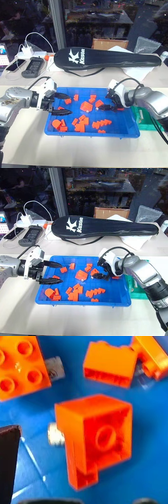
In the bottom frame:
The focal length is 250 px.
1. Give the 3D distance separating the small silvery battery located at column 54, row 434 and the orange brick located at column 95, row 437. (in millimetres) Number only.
28
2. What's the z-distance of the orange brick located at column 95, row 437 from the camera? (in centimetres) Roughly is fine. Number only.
12
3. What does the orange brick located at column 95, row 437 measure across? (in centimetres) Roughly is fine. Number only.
4
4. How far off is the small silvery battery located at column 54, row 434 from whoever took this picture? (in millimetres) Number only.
138
